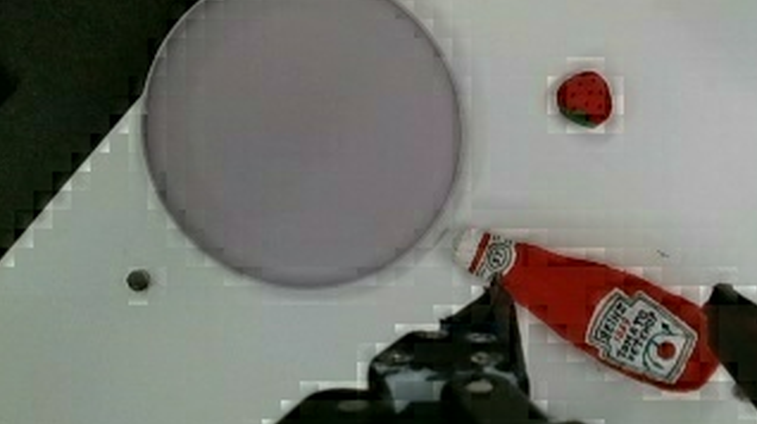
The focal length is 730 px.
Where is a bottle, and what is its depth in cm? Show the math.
Pixel: (593, 310)
Edge pixels: (569, 340), (605, 264)
Size in the image = sqrt((605 - 569)**2 + (340 - 264)**2) = 84 px
Physical size ~ 6.3 cm
Depth = focal length * physical size / size in the image = 730 * 6.3 / 84 = 54.8 cm
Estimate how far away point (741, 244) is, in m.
0.59
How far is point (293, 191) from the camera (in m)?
0.58
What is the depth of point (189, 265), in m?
0.57
